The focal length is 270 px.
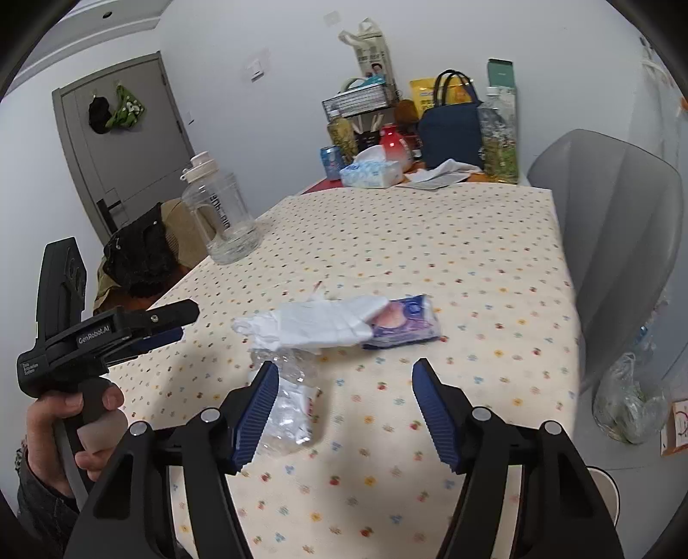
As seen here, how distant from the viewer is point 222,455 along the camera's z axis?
0.062 metres

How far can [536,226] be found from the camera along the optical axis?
326 mm

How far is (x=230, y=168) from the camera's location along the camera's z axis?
1.406 m

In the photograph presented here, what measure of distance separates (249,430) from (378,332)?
164 millimetres

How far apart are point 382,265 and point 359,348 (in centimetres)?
13.7

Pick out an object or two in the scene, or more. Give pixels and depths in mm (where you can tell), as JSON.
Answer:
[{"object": "blue-and-white tissue box", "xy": [372, 172], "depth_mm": 570}, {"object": "white bag", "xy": [318, 323], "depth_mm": 220}, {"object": "door", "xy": [125, 138]}, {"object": "purple tissue pack", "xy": [404, 323], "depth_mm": 230}, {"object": "navy tote", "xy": [452, 129], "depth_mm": 525}, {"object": "chair", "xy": [602, 237]}]

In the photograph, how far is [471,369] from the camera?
19.7 cm

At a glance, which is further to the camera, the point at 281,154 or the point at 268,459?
the point at 281,154

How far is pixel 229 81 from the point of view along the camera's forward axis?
986mm

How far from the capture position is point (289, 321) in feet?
0.739

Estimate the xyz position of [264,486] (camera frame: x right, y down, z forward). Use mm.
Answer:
(-62, 148, 159)

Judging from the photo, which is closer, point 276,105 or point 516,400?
point 516,400

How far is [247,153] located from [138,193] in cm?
77.9

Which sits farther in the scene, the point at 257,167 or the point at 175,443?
the point at 257,167

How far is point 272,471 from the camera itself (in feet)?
0.553

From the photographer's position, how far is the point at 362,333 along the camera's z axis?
20.9 cm

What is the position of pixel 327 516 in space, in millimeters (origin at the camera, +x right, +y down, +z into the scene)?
(-11, 151, 133)

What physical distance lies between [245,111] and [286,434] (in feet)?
4.928
